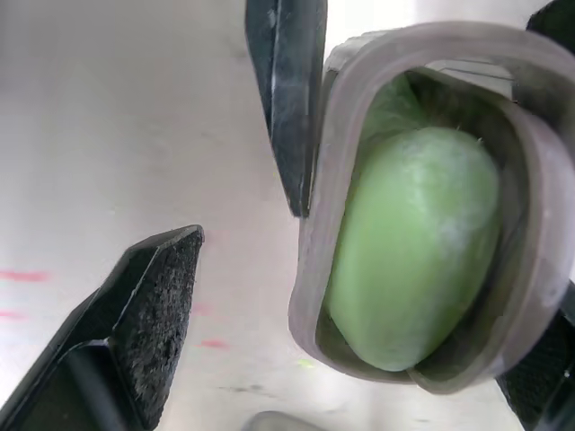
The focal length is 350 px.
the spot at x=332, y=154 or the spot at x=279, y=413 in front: The spot at x=332, y=154.
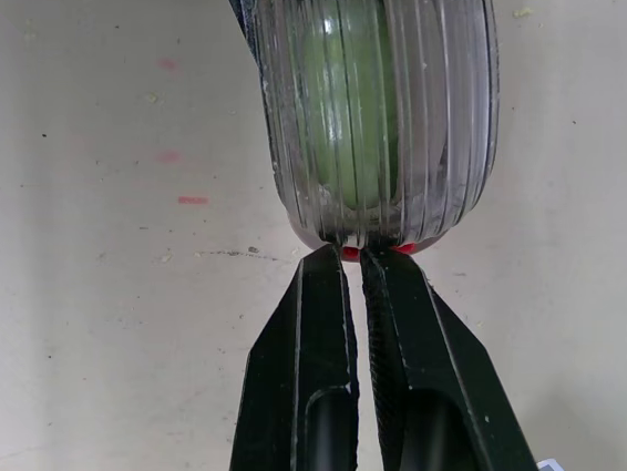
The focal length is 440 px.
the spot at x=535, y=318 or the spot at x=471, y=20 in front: The spot at x=471, y=20.
